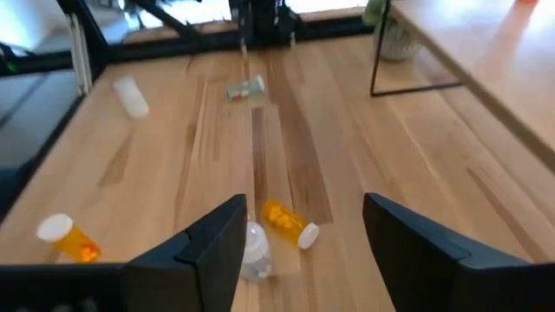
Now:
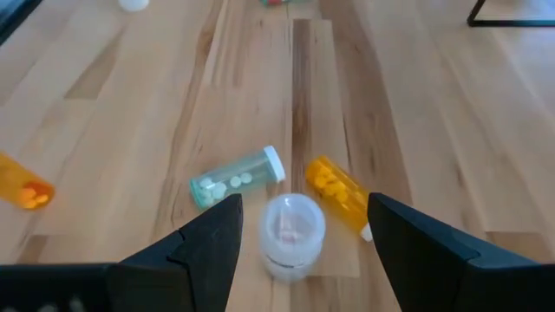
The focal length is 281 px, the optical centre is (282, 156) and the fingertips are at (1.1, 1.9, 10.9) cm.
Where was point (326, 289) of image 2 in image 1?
[280, 284]
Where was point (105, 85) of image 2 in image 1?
[125, 172]
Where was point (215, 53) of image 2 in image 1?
[199, 138]
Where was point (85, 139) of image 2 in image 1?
[116, 212]
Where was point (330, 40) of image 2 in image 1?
[277, 119]
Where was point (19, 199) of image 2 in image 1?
[79, 255]
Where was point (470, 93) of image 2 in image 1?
[371, 144]
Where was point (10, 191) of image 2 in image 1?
[75, 250]
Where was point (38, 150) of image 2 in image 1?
[85, 223]
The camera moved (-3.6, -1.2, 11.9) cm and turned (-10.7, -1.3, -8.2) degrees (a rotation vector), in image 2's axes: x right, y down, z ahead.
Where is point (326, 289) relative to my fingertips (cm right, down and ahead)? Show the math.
Same point in image 1: (280, 284)
Lens distortion: small
Without the rotation = (280, 284) rotated by (10.7, 1.3, 8.2) degrees = (273, 224)
Shift in y = 224 - 289 = -65 px
Pixels from centre = 224 - 156 = 68 px
Depth = (focal length · move down - pixels from centre · move ahead) / shift = (281 · (-1.2) - 68 · 11.9) / (-65) = (-337.2 - 809.2) / (-65) = -1146.4 / (-65) = 17.6 cm
Right of the camera = (x - centre x) · depth / focal length = (326 - 282) · 17.6 / 281 = 2.8 cm
Down from the camera = (y - centre y) · depth / focal length = (289 - 156) · 17.6 / 281 = 8.3 cm
Offset = (right, down, depth) - fingertips = (2.8, 8.3, 17.6) - (1.1, 1.9, 10.9) = (1.7, 6.4, 6.7) cm
Between the fingers? no
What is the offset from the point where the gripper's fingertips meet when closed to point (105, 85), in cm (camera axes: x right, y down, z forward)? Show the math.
Same point in image 1: (125, 172)
Lens distortion: small
Without the rotation = (125, 172) rotated by (10.7, 1.3, 8.2) degrees = (134, 97)
Shift in x = 134 - 105 = 29 px
Pixels from centre = 134 - 282 = -148 px
Depth = (focal length · move right - pixels from centre · move ahead) / shift = (281 · (-3.6) - (-148) · 11.9) / 29 = (-1011.6 - (-1761.2)) / 29 = 749.6 / 29 = 25.8 cm
Right of the camera ≈ -16.4 cm
Down from the camera ≈ -6.6 cm
Offset = (right, down, depth) - fingertips = (-16.4, -6.6, 25.8) - (1.1, 1.9, 10.9) = (-17.5, -8.5, 14.9) cm
Between the fingers? no
